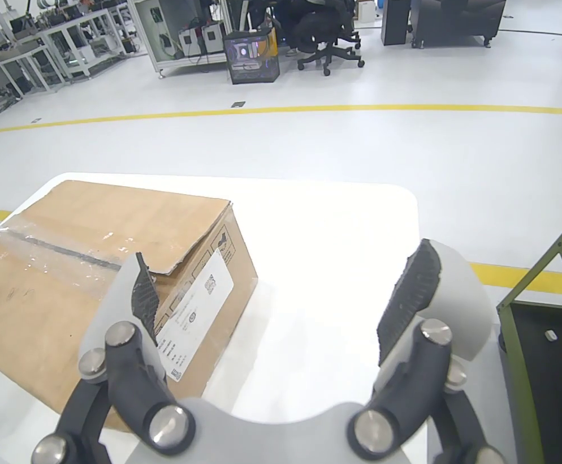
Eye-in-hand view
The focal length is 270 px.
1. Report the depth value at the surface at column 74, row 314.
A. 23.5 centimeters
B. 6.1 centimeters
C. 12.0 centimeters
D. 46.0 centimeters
A. 23.5 centimeters
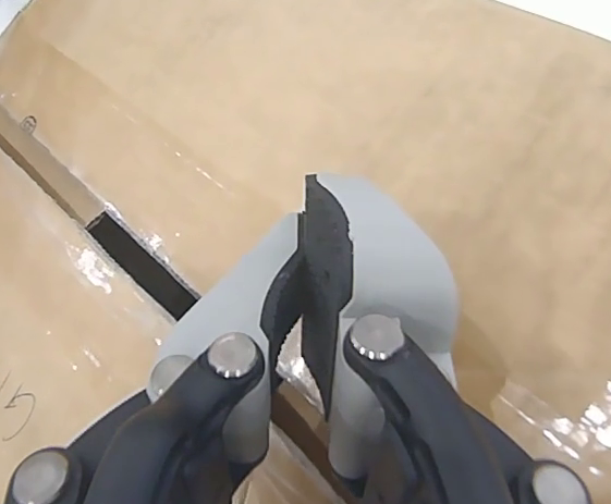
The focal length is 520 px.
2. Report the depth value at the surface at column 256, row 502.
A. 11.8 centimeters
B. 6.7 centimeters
A. 11.8 centimeters
